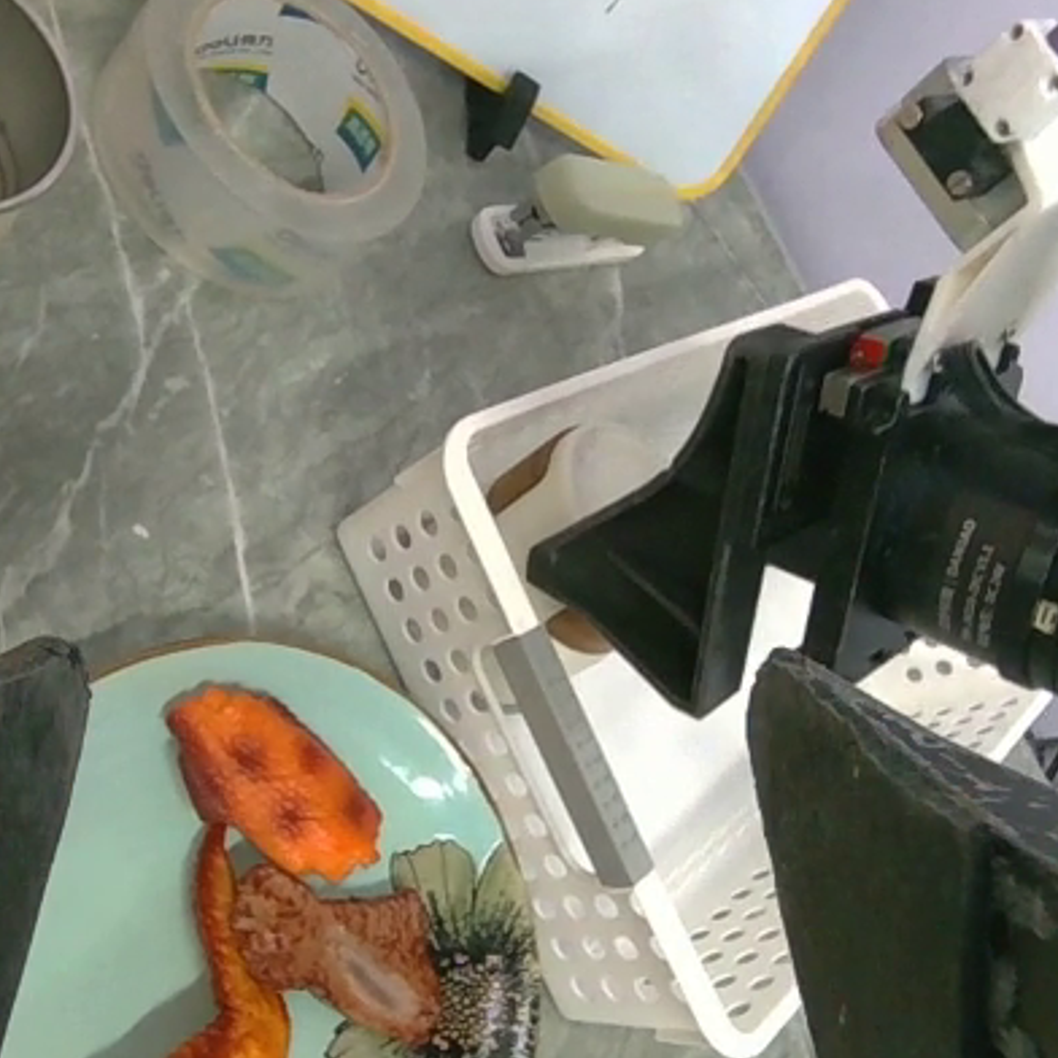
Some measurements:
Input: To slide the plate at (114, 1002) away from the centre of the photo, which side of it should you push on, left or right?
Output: right
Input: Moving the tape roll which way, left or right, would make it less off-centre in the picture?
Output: right
